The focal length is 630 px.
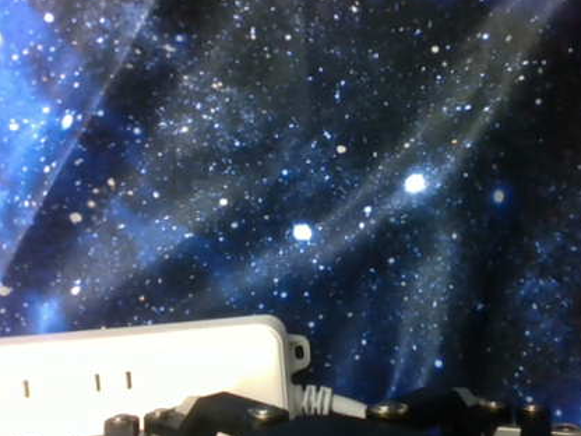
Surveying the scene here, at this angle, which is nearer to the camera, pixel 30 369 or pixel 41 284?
pixel 30 369

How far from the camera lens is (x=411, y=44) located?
0.910 ft

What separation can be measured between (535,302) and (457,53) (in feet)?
0.38

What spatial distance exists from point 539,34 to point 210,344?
19.5cm

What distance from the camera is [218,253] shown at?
0.29m

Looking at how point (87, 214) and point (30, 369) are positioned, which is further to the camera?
point (87, 214)

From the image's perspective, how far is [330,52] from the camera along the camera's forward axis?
0.28 metres

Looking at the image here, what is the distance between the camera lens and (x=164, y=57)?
285mm

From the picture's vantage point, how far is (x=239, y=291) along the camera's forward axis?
0.941 feet

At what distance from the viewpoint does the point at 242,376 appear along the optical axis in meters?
0.26

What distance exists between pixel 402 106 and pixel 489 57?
4.3cm

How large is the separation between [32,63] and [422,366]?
0.22 meters

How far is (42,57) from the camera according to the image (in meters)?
0.29

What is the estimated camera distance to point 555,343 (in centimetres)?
27.4

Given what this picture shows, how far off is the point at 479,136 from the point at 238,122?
0.354 ft

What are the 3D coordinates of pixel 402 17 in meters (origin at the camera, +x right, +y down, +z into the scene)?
(0.050, -0.089, 0.277)

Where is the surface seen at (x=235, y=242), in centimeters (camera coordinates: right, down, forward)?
(-2.5, 1.1, 28.6)

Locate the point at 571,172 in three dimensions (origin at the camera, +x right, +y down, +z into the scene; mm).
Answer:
(124, -20, 271)

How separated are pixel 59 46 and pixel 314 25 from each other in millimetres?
114

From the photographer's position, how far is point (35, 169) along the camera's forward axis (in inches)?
11.46
